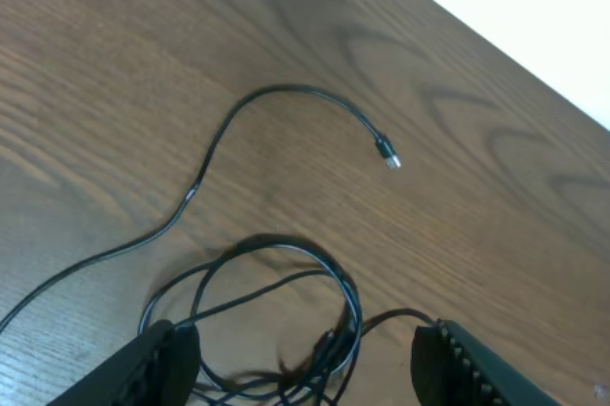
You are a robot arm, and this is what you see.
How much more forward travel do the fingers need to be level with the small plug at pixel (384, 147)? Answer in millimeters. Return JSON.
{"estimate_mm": 355}
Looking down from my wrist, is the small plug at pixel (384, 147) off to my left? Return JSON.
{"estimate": false}
